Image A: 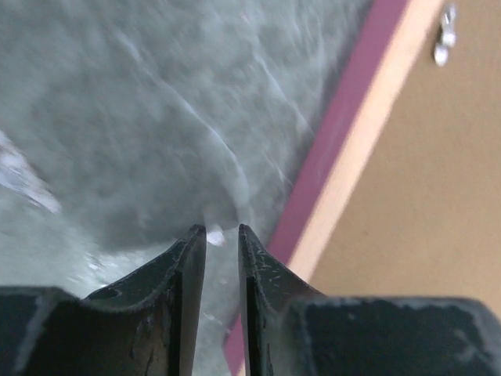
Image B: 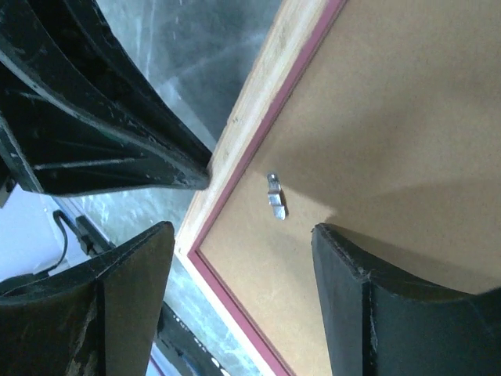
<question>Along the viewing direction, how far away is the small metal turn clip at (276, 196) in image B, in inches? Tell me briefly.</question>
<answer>Looks like 6.4in.</answer>
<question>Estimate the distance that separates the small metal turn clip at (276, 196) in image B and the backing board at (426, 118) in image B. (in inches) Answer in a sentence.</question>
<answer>The distance is about 3.0in.</answer>
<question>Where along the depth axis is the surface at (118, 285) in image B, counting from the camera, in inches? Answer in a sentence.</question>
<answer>That's 3.6in.</answer>
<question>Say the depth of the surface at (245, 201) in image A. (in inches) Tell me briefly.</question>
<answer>Maybe 6.1in.</answer>
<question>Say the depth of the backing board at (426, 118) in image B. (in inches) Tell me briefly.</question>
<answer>4.2in, roughly.</answer>
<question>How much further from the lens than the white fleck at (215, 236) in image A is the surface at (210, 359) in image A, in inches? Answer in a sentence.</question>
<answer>My estimate is 1.2in.</answer>
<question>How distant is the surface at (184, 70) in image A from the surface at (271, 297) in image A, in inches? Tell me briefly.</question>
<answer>3.4in or so.</answer>
